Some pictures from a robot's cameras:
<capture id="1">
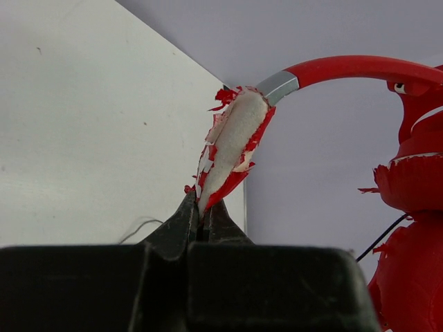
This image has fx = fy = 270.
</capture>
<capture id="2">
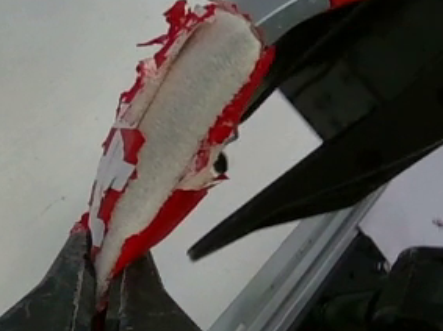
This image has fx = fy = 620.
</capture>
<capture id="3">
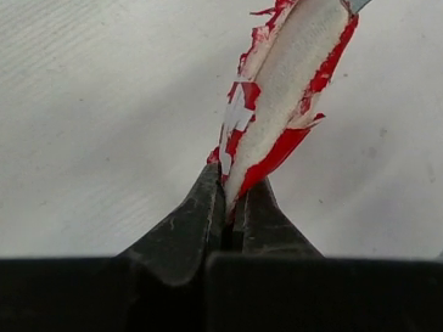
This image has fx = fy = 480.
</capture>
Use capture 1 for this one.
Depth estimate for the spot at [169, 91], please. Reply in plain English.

That's 0.604 m.

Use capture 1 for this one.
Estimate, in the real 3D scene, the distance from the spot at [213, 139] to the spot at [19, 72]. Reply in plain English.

Roughly 0.386 m.

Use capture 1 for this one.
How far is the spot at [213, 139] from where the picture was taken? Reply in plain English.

Somewhere near 0.111 m.

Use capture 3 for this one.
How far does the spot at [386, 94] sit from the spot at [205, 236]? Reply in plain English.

About 0.249 m.

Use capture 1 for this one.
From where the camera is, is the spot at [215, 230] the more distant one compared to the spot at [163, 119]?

no

